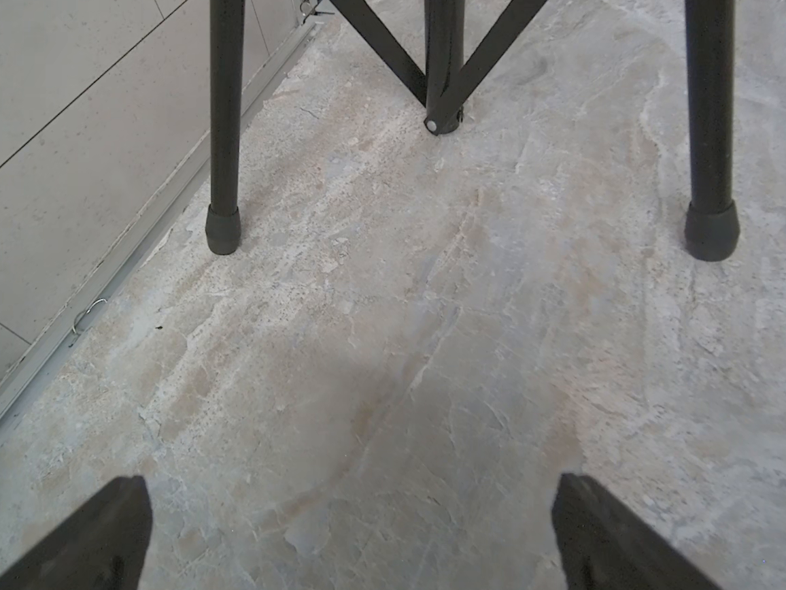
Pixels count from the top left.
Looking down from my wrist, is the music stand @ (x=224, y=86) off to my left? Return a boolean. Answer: True
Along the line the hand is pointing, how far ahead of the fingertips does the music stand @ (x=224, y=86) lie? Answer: 13.1 centimeters
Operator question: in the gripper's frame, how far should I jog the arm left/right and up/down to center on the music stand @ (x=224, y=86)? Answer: 5.3 centimeters to the left; 5.3 centimeters up
